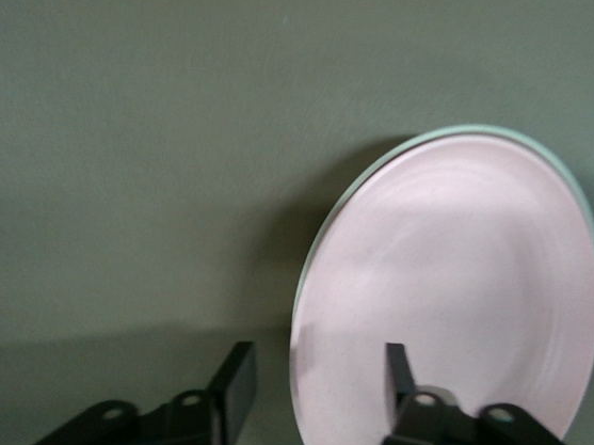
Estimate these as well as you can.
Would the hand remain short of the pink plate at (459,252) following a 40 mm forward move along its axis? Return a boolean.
True
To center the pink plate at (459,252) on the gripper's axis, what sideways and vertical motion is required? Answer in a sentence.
The alignment correction needed for the pink plate at (459,252) in the tool frame is 7.2 cm to the right and 4.2 cm up.
